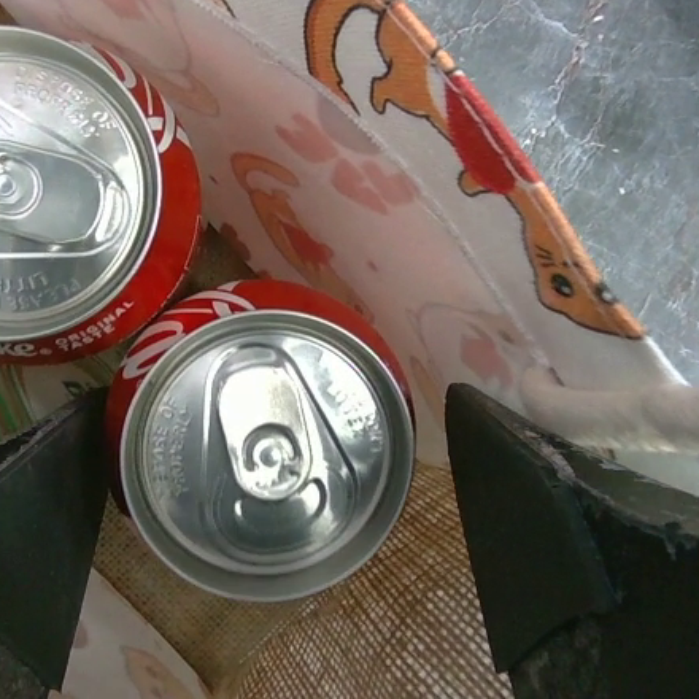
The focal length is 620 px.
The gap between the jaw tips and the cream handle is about 3.4in.
